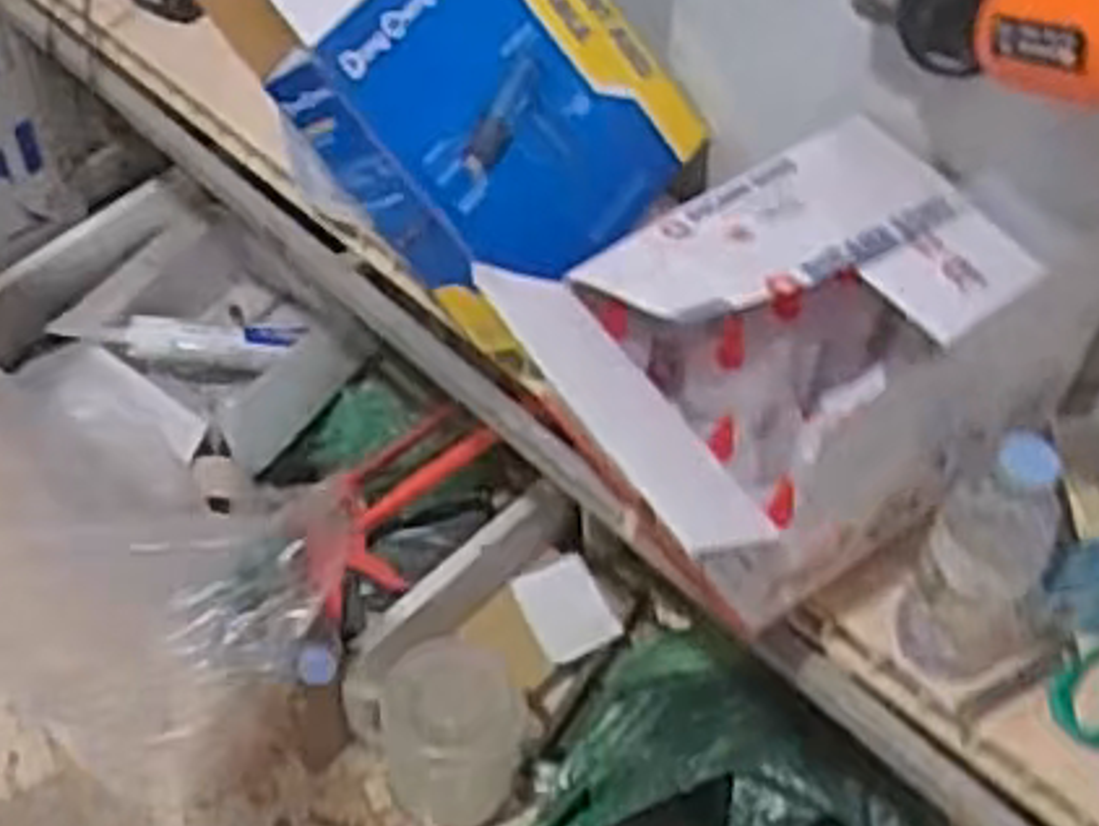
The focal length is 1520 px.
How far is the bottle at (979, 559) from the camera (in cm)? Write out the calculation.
Opposite edges: (1006, 433), (963, 686)
True span ≈ 15.2 cm
Apparent span = sqrt((1006 - 963)^2 + (686 - 433)^2) = 257 px
Depth = focal length * true span / apparent span = 1520 * 15.2 / 257 = 89.9 cm
